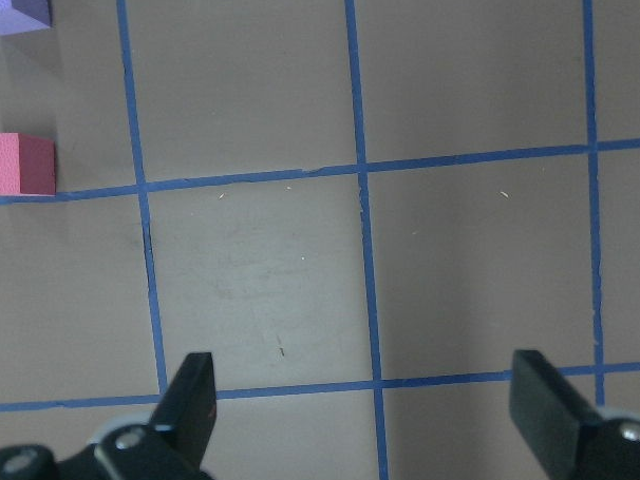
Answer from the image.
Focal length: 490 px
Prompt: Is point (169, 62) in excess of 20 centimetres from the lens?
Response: yes

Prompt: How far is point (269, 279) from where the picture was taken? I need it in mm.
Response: Close to 542 millimetres.

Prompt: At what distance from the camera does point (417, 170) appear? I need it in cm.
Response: Its depth is about 52.1 centimetres.

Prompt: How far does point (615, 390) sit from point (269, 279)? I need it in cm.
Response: Looks like 39.7 centimetres.

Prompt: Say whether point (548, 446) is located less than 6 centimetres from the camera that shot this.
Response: no

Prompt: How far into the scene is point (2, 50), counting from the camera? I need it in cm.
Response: That's 53.2 centimetres.

